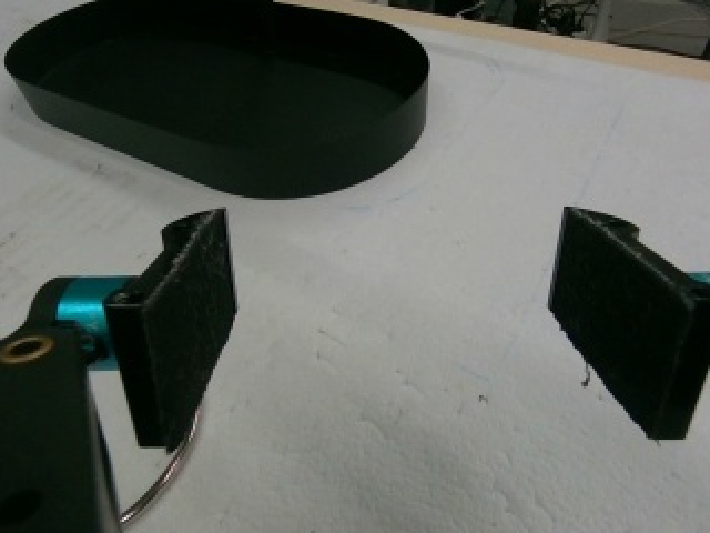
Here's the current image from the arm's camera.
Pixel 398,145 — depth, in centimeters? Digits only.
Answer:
24.6
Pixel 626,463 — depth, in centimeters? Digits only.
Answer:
14.4
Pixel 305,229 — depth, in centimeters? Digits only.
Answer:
22.5
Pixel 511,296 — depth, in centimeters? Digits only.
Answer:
19.0
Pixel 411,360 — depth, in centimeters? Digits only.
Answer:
17.4
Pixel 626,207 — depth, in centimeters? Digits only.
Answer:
22.0
